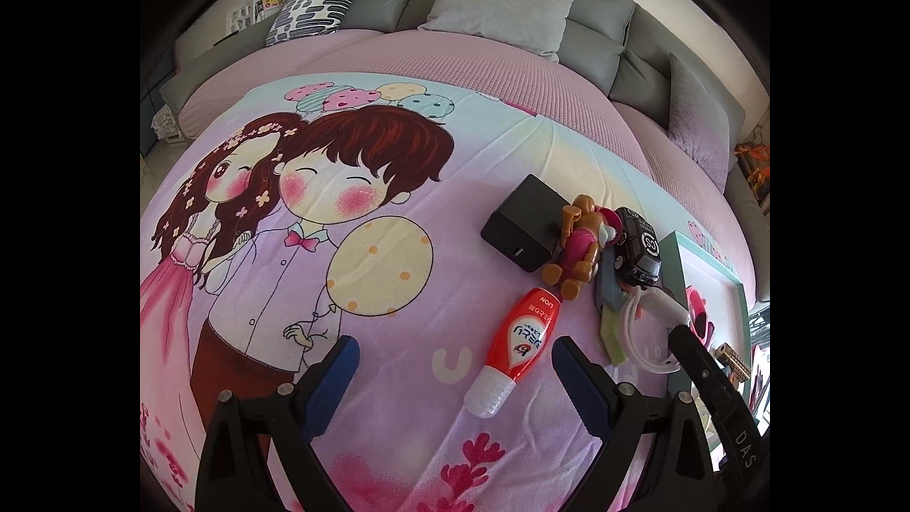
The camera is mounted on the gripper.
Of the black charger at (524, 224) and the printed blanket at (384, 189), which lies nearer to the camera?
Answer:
the black charger
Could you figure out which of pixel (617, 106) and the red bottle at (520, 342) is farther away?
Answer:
pixel (617, 106)
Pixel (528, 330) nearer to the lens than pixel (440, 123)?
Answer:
yes
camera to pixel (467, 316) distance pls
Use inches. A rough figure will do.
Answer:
~5 inches
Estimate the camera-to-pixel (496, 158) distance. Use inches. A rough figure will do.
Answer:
~7 inches
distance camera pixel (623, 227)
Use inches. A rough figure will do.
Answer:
~6 inches
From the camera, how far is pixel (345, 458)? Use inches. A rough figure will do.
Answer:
~3 inches
